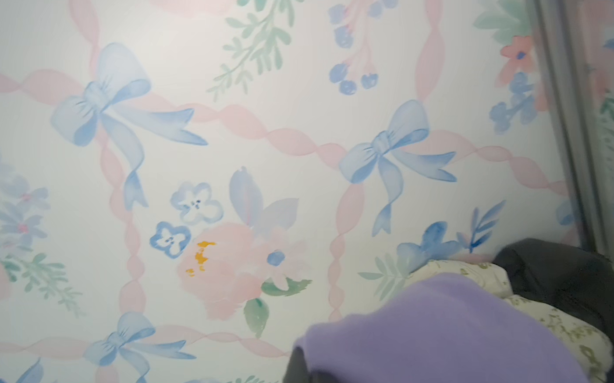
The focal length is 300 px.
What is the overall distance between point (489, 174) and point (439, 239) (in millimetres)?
127

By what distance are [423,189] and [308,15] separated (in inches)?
11.48

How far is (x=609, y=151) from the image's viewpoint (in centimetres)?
41.8

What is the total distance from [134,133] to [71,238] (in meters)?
0.19

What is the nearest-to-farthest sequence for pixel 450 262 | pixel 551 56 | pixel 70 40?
pixel 70 40
pixel 551 56
pixel 450 262

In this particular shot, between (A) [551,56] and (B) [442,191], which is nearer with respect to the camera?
(A) [551,56]

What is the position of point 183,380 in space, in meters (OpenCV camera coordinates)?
(-0.242, 0.349, 0.578)

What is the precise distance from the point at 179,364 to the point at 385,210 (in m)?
0.47

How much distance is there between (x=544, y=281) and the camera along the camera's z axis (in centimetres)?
46.4

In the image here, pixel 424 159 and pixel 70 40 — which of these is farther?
pixel 424 159

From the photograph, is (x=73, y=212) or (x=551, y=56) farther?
(x=73, y=212)

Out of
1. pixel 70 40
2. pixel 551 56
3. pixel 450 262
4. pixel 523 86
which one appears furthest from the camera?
pixel 450 262

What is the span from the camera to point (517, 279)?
19.24 inches

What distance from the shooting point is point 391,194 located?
469mm

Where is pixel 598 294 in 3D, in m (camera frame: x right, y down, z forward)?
(0.436, 0.144, 0.433)

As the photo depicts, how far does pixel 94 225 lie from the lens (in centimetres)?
44.2

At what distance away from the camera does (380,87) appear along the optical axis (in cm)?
40.3

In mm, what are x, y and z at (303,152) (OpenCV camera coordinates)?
(-6, -52, 429)

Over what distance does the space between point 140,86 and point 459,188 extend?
481mm

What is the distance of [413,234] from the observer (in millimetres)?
502

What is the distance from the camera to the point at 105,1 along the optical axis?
341 millimetres

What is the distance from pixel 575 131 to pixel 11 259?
33.56 inches

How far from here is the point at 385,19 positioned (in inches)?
14.62
